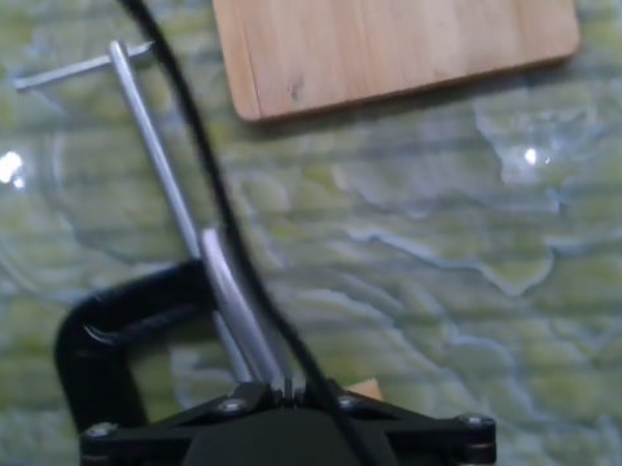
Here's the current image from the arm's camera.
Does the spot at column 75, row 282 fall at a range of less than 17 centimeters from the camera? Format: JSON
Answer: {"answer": false}
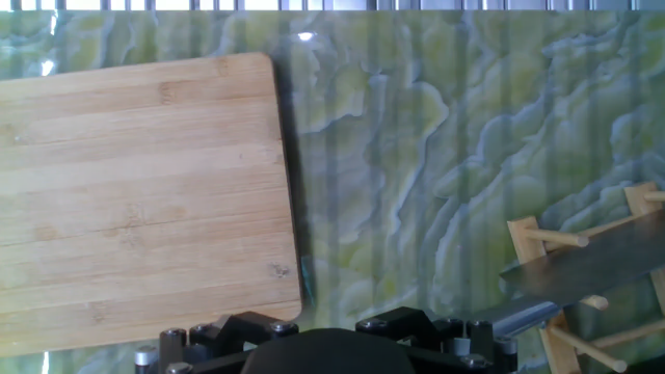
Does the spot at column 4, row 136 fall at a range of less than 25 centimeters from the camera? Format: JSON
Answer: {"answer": false}
